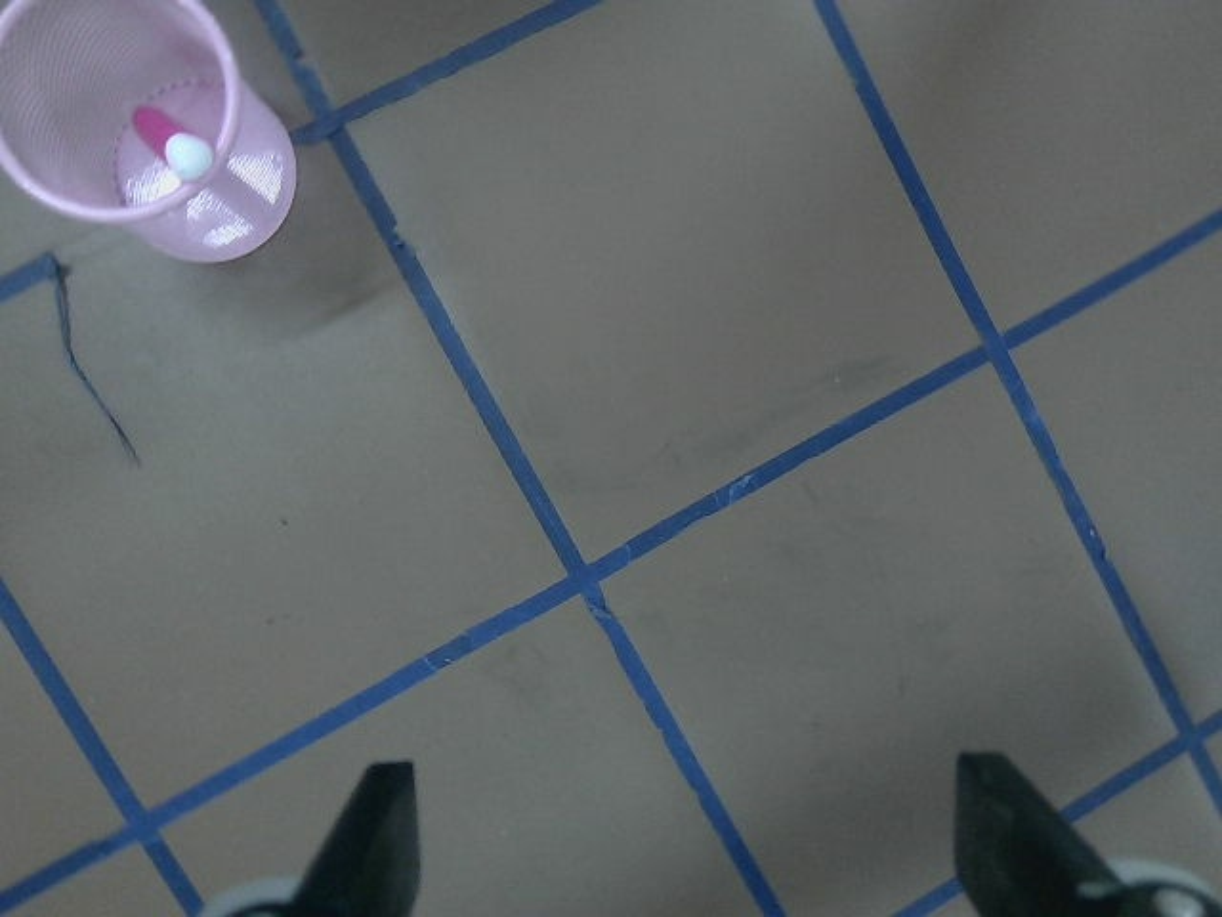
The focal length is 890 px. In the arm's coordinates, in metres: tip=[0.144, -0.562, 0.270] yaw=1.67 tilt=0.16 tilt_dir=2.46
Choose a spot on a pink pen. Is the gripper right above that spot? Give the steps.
Pink pen: at (184, 151)
Going straight down, the gripper lands at: (577, 580)
Gap right in the image: about -0.136 m
Gap up in the image: about 0.165 m
Image right, in the arm's axes = (cos(yaw), sin(yaw)) = (cos(1.67), sin(1.67)) = (-0.099, 0.995)
Image up, in the arm's axes = (-sin(yaw), cos(yaw)) = (-0.995, -0.099)
Move = gap right * image right + gap up * image up = -0.136 * (-0.099, 0.995) + 0.165 * (-0.995, -0.099) = (-0.151, -0.152) m
Goal = tip + move = (0.144, -0.562) + (-0.151, -0.152) = (-0.007, -0.714) m
Length of the move = sqrt((-0.151)^2 + (-0.152)^2) = 0.214 m
Lined up (within 0.02 m)? 0.214 >= 0.02, so no
